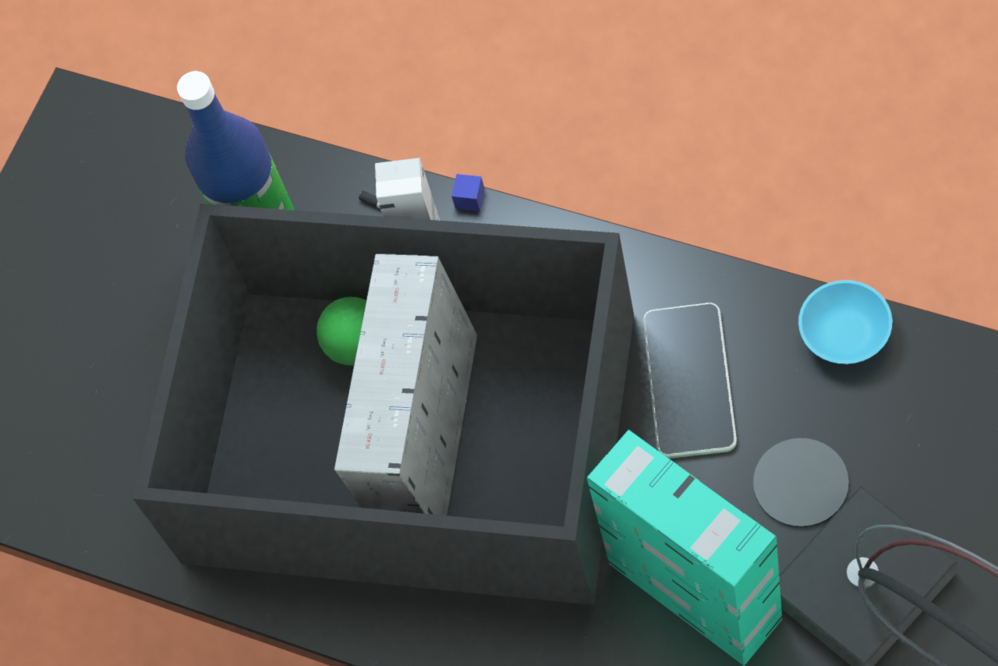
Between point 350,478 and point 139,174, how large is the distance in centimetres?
51.7

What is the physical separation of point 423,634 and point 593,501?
247mm

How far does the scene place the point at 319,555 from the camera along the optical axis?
2.119 m

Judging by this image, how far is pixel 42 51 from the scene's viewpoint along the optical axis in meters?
3.404

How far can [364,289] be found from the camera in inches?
89.25

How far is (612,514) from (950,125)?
1.344 metres

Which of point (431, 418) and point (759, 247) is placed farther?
point (759, 247)

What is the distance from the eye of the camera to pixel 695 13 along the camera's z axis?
129.18 inches

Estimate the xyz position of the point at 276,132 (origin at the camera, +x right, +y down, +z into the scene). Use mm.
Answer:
(-232, -209, 2400)

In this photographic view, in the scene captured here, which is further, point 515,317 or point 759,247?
point 759,247

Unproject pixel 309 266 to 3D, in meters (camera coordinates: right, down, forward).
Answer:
(-0.184, -0.065, 2.237)

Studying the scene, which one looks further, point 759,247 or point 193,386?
point 759,247

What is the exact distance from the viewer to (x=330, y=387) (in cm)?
226.0

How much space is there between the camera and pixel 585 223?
2.305 m

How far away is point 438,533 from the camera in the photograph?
201.3 cm

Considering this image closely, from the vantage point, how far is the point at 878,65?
10.513 feet

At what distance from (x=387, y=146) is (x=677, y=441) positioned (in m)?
1.180
